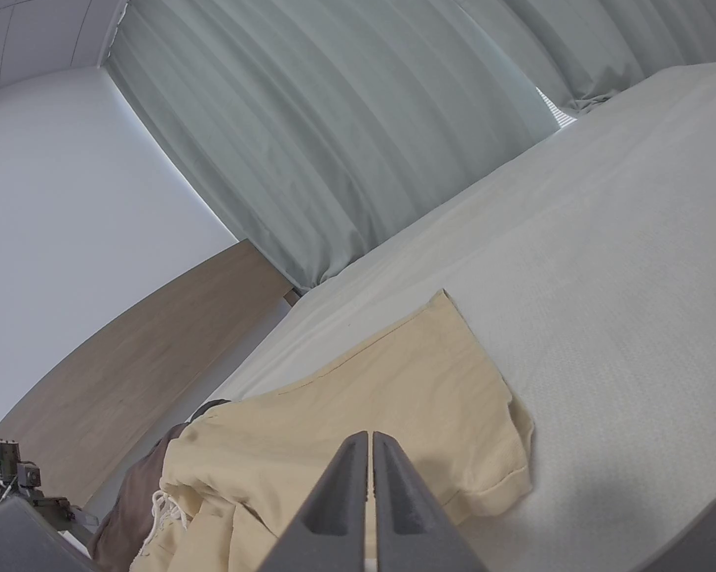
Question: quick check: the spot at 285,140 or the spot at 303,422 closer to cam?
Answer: spot at 303,422

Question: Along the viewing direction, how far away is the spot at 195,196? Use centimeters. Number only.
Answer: 132.3

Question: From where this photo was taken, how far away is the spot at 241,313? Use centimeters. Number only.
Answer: 114.8

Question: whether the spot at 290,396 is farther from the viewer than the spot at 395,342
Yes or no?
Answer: yes

